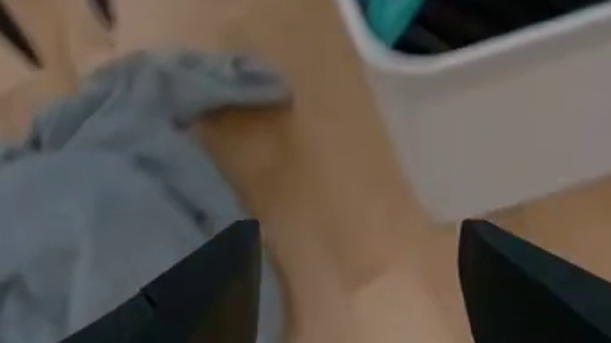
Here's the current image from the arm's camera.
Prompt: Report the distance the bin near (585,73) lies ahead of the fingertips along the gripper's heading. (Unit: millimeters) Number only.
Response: 130

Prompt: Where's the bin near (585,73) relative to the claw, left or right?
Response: right

